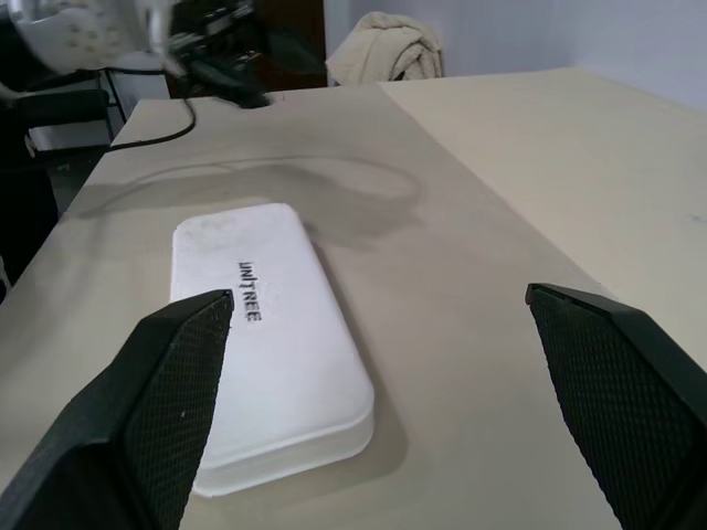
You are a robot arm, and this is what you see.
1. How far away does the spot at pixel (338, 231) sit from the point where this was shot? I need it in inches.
~12.8 inches.
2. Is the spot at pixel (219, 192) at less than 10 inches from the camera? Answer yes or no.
No.
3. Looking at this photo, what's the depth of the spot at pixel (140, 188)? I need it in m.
~0.390 meters.
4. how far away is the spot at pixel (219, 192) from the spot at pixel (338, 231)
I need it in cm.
~12.6 centimeters.
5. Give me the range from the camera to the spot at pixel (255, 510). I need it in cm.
~16.5 centimeters.
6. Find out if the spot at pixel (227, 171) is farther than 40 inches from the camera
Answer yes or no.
No.
